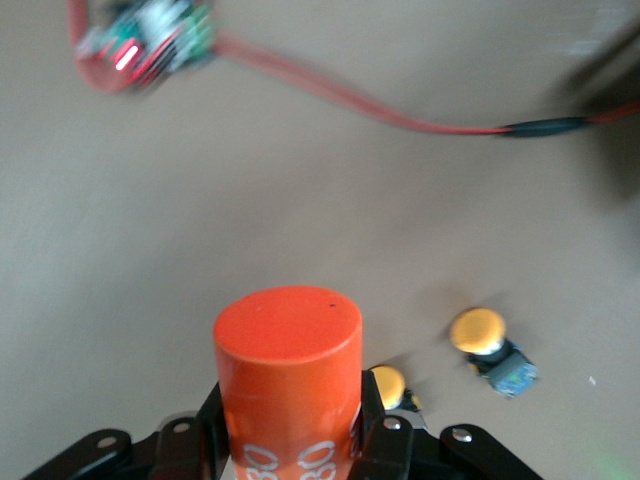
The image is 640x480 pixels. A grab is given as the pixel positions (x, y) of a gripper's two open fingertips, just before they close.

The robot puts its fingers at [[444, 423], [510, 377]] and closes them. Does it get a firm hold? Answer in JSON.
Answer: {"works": false, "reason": "finger_hits_object"}

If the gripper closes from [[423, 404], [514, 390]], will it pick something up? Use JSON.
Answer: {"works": false, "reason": "slips"}

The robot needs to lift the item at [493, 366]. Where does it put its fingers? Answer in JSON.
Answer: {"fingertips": [[457, 369], [518, 327]]}

